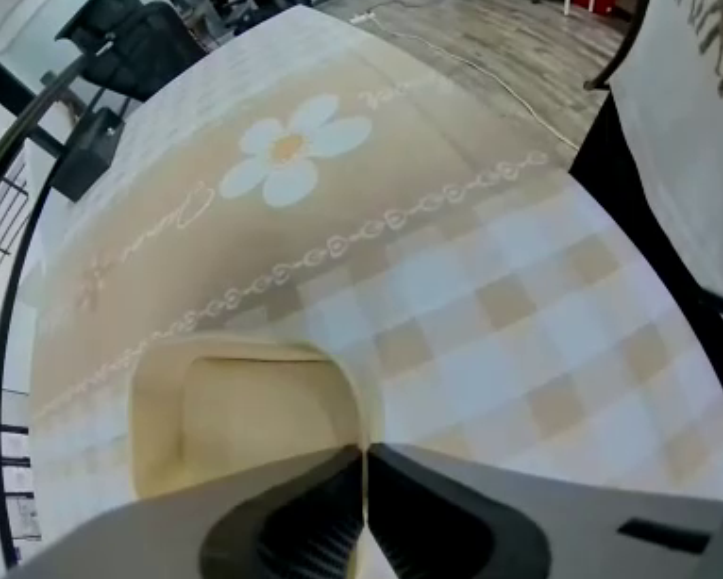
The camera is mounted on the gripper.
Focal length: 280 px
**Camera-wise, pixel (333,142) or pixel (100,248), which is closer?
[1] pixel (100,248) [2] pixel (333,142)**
[2] pixel (333,142)

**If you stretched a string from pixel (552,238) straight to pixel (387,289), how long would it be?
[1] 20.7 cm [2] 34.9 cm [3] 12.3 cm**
[3] 12.3 cm

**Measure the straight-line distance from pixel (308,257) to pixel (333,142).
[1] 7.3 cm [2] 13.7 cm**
[2] 13.7 cm

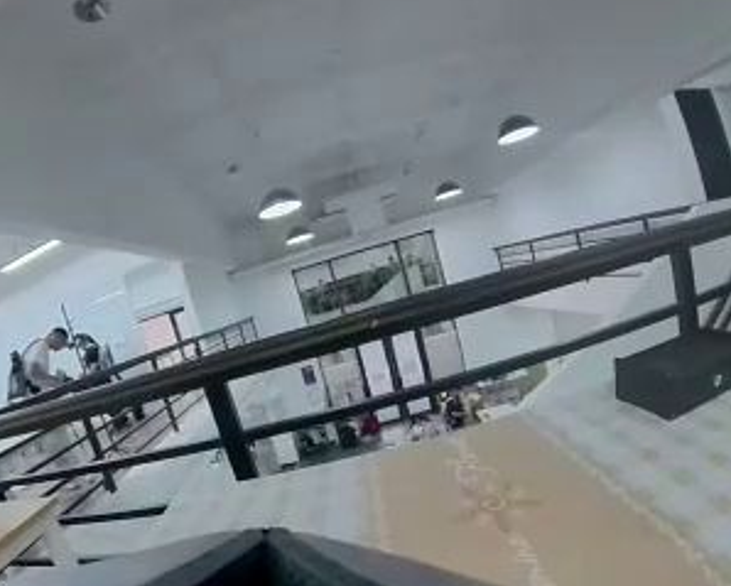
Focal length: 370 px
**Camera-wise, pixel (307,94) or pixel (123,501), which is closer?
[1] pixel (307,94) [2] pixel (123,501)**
[2] pixel (123,501)

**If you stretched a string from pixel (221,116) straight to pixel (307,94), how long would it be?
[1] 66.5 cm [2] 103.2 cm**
[2] 103.2 cm

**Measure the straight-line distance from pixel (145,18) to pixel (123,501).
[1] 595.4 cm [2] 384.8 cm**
[2] 384.8 cm

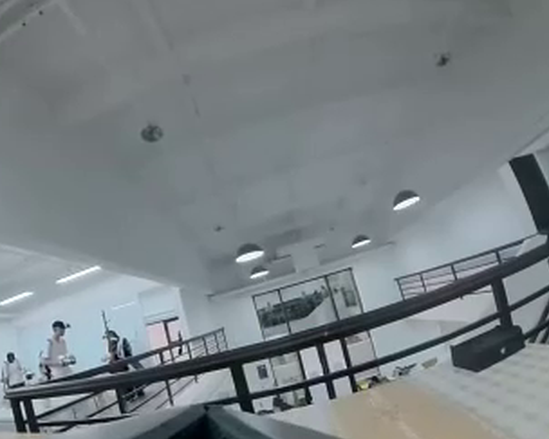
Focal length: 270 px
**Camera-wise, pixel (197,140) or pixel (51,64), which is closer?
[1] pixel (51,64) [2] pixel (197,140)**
[1] pixel (51,64)

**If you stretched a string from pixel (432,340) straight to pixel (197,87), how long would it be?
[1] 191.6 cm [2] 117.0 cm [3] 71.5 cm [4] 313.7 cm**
[4] 313.7 cm

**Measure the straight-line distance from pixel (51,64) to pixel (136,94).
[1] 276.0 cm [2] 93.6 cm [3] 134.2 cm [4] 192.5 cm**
[2] 93.6 cm

